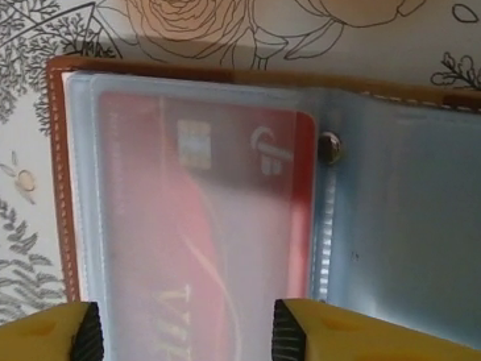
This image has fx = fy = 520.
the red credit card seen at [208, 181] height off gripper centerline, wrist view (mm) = up by 12
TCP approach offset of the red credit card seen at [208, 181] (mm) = 31
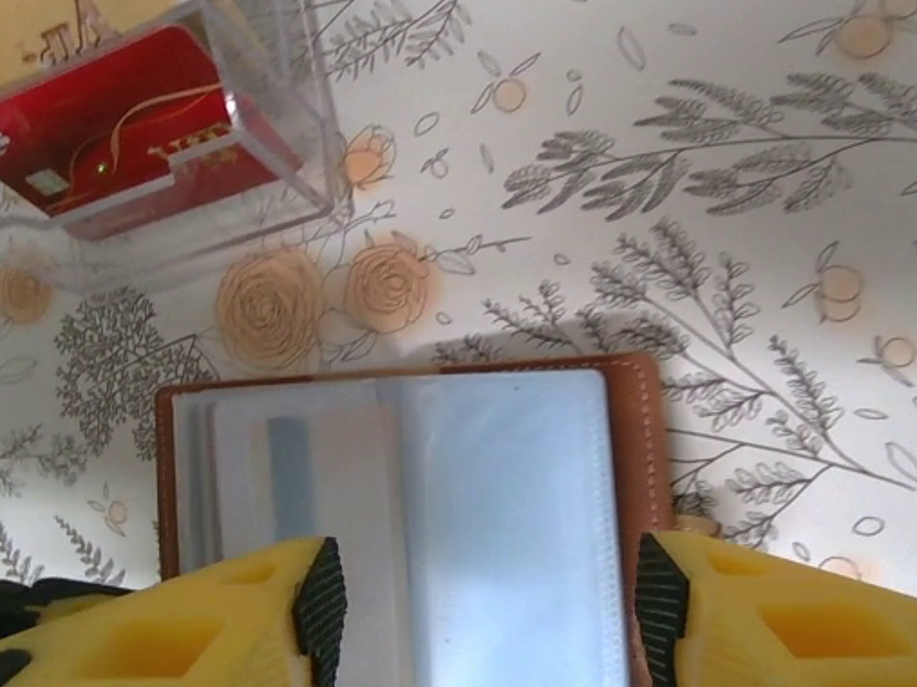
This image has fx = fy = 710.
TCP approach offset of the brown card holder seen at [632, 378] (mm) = 82
